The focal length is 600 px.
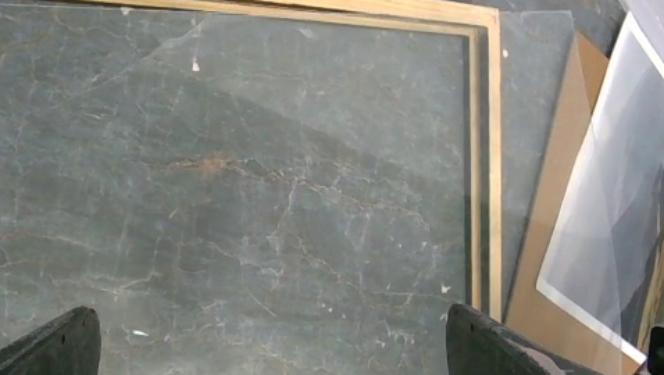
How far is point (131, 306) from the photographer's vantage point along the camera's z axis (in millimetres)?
323

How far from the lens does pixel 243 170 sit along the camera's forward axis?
0.368 m

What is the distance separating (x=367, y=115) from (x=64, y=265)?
0.227m

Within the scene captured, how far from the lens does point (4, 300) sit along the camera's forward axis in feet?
0.921

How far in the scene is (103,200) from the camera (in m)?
0.312

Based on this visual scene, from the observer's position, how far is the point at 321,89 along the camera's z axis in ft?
1.326

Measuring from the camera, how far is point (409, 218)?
46.0 centimetres

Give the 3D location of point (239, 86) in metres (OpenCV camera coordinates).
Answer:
(-0.056, -0.060, 0.365)

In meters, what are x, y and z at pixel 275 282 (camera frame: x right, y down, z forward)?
(-0.037, 0.062, 0.384)

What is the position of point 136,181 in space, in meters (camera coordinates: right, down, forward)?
(-0.108, -0.003, 0.324)

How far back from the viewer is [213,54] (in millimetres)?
353

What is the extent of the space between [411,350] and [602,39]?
36.8 centimetres

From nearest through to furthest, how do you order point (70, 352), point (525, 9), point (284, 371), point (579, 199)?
point (70, 352), point (284, 371), point (525, 9), point (579, 199)

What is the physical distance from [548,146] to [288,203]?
0.953 feet

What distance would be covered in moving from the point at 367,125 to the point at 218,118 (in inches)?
4.64

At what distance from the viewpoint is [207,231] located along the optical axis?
0.352 metres

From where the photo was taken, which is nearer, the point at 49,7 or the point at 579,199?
the point at 49,7

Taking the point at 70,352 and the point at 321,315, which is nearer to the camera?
the point at 70,352

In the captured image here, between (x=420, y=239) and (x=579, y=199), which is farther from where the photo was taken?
(x=579, y=199)

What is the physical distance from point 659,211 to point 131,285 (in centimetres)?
61.8

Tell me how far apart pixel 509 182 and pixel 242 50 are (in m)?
0.278

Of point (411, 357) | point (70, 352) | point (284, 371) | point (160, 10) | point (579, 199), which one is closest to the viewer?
point (70, 352)

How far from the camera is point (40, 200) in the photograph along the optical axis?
0.958 ft
